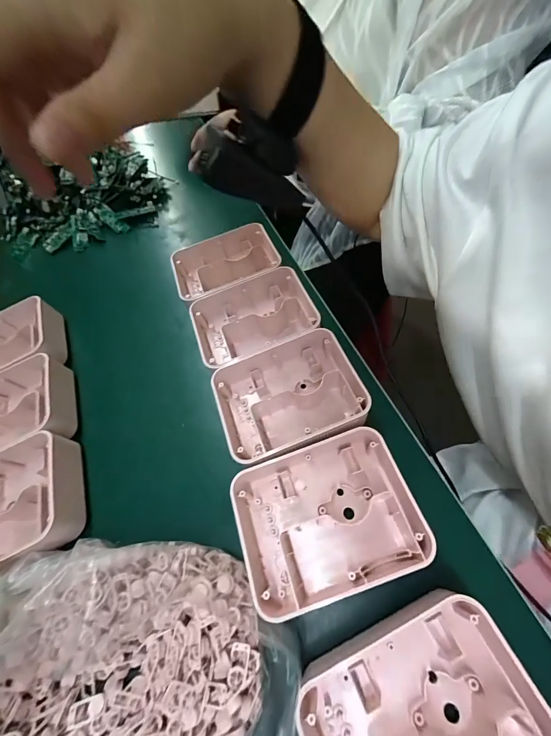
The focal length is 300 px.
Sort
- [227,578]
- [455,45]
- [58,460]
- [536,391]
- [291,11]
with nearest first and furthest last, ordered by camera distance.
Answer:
[291,11]
[536,391]
[227,578]
[58,460]
[455,45]

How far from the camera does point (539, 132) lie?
0.542 feet

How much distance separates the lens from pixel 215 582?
0.732 ft

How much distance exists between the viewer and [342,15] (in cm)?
36.4

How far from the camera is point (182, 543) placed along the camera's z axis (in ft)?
0.81

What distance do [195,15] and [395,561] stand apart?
33.4 centimetres

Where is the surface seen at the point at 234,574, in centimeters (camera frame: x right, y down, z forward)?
(-3.1, 15.7, 23.1)

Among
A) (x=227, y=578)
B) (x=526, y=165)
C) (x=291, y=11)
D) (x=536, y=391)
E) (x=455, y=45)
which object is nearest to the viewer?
(x=291, y=11)

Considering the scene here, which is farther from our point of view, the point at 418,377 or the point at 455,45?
the point at 418,377

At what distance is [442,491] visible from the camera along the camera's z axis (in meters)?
0.26

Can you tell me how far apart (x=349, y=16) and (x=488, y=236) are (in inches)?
14.96

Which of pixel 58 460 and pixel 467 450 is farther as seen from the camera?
pixel 467 450

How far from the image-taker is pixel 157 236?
0.49 metres

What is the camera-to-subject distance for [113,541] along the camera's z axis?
0.879 ft

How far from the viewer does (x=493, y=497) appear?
331 millimetres

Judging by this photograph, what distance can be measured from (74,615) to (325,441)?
0.22 metres

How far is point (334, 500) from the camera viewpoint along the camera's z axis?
25.6cm

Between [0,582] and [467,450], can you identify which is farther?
[467,450]

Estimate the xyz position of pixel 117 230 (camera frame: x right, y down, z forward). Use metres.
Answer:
(-0.262, -0.228, 0.491)

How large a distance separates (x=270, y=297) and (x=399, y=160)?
0.18 metres

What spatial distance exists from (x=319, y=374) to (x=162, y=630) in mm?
239

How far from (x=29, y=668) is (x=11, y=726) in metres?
0.03

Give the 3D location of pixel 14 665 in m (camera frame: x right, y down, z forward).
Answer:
(-0.183, 0.207, 0.213)
